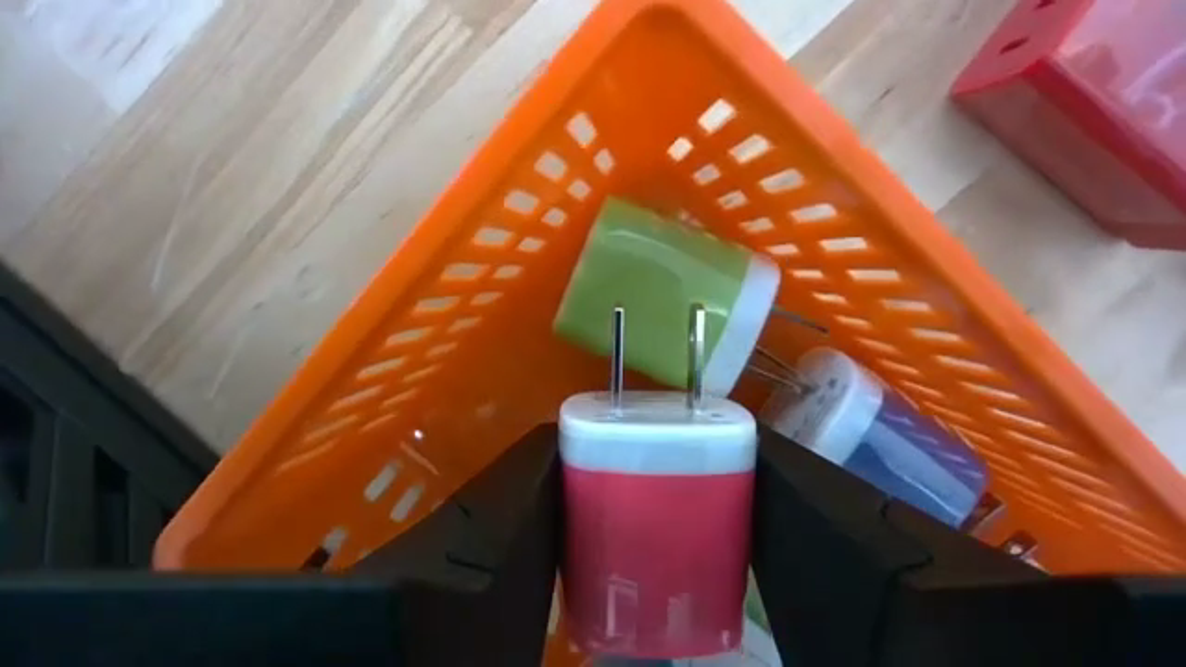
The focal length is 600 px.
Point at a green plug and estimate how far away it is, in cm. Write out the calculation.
Location: (658, 299)
Opposite edges: (578, 261), (756, 339)
Size in the image = √((756 - 578)² + (339 - 261)²) = 194 px
Physical size ≈ 3.5 cm
Depth = focal length · physical size / size in the image = 600 · 3.5 / 194 = 10.8 cm
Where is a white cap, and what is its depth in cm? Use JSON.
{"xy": [658, 443], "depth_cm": 8.0}
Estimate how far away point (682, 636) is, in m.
0.082
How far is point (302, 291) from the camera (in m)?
0.136
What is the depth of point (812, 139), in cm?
7.3
